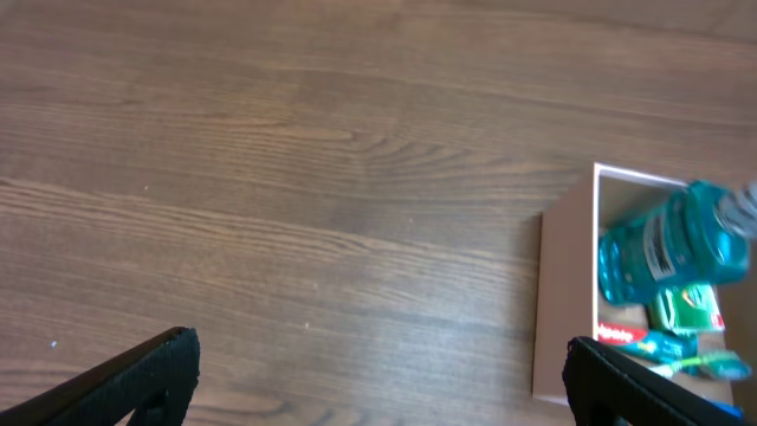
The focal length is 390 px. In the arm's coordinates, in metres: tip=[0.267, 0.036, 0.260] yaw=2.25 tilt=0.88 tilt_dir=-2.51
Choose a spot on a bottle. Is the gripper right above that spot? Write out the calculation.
Bottle: pixel (679, 246)
Where the gripper would land: (359, 374)
Error right in the picture: about 0.233 m
Error up in the picture: about 0.085 m
Picture right, in the arm's axes = (cos(yaw), sin(yaw)) = (cos(2.25), sin(2.25)) = (-0.628, 0.778)
Picture up, in the arm's axes = (-sin(yaw), cos(yaw)) = (-0.778, -0.628)
Move = error right * picture right + error up * picture up = 0.233 * (-0.628, 0.778) + 0.085 * (-0.778, -0.628) = (-0.212, 0.128) m
New position = tip + move = (0.267, 0.036) + (-0.212, 0.128) = (0.055, 0.164) m
Distance to move = sqrt((-0.212)^2 + 0.128^2) = 0.248 m
Lined up (within 0.02 m)? 0.248 >= 0.02, so no
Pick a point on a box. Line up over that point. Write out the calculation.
Box: pixel (616, 193)
Where the gripper would land: (359, 374)
Error right in the picture: about 0.225 m
Error up in the picture: about 0.148 m
Picture right, in the arm's axes = (cos(yaw), sin(yaw)) = (cos(2.25), sin(2.25)) = (-0.628, 0.778)
Picture up, in the arm's axes = (-sin(yaw), cos(yaw)) = (-0.778, -0.628)
Move = error right * picture right + error up * picture up = 0.225 * (-0.628, 0.778) + 0.148 * (-0.778, -0.628) = (-0.256, 0.082) m
New position = tip + move = (0.267, 0.036) + (-0.256, 0.082) = (0.011, 0.118) m
Distance to move = sqrt((-0.256)^2 + 0.082^2) = 0.269 m
Already lined up (within 0.02 m)? 0.269 >= 0.02, so no
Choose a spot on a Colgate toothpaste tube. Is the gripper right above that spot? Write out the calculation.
Colgate toothpaste tube: pixel (653, 344)
Where the gripper would land: (359, 374)
Error right in the picture: about 0.265 m
Error up in the picture: about 0.024 m
Picture right, in the arm's axes = (cos(yaw), sin(yaw)) = (cos(2.25), sin(2.25)) = (-0.628, 0.778)
Picture up, in the arm's axes = (-sin(yaw), cos(yaw)) = (-0.778, -0.628)
Move = error right * picture right + error up * picture up = 0.265 * (-0.628, 0.778) + 0.024 * (-0.778, -0.628) = (-0.185, 0.191) m
New position = tip + move = (0.267, 0.036) + (-0.185, 0.191) = (0.082, 0.227) m
Distance to move = sqrt((-0.185)^2 + 0.191^2) = 0.266 m
Lined up (within 0.02 m)? 0.266 >= 0.02, so no
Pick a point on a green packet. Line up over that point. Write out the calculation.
Green packet: pixel (684, 311)
Where the gripper would land: (359, 374)
Error right in the picture: about 0.294 m
Error up in the picture: about 0.052 m
Picture right, in the arm's axes = (cos(yaw), sin(yaw)) = (cos(2.25), sin(2.25)) = (-0.628, 0.778)
Picture up, in the arm's axes = (-sin(yaw), cos(yaw)) = (-0.778, -0.628)
Move = error right * picture right + error up * picture up = 0.294 * (-0.628, 0.778) + 0.052 * (-0.778, -0.628) = (-0.225, 0.196) m
New position = tip + move = (0.267, 0.036) + (-0.225, 0.196) = (0.042, 0.232) m
Distance to move = sqrt((-0.225)^2 + 0.196^2) = 0.298 m
Already lined up (within 0.02 m)? 0.298 >= 0.02, so no
